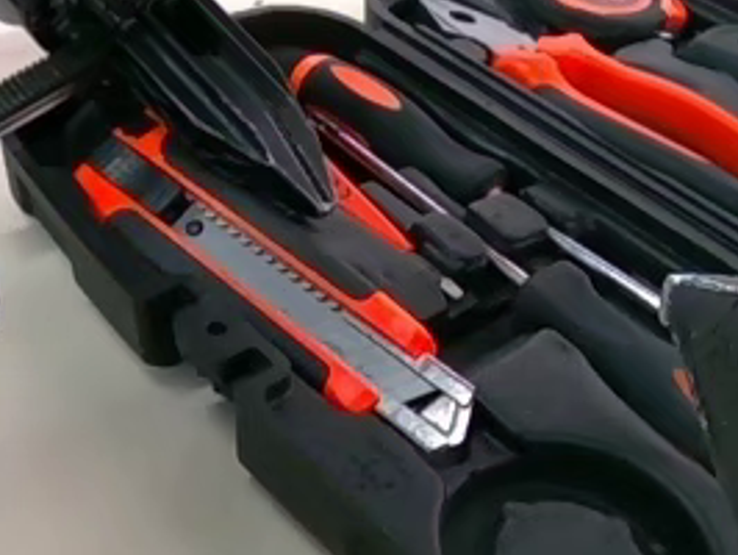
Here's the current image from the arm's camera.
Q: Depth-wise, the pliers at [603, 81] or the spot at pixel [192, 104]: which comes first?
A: The spot at pixel [192, 104].
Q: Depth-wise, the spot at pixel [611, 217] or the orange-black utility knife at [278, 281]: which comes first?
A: The orange-black utility knife at [278, 281].
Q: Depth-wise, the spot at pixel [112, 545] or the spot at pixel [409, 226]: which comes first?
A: The spot at pixel [112, 545].
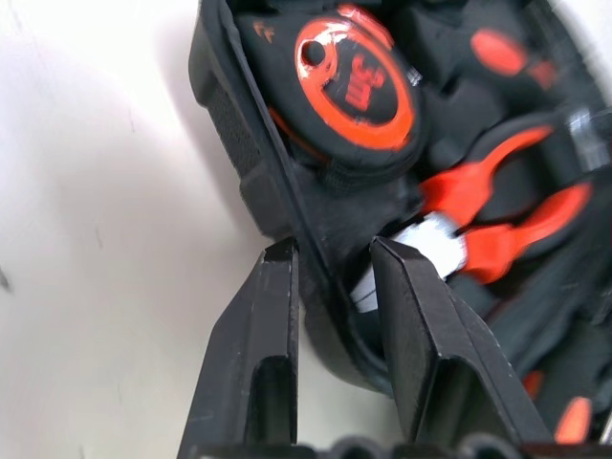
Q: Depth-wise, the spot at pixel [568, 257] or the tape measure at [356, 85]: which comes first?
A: The tape measure at [356, 85].
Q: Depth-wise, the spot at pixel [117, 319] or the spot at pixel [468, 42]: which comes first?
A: The spot at pixel [117, 319].
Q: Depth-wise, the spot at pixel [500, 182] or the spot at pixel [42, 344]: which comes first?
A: The spot at pixel [42, 344].
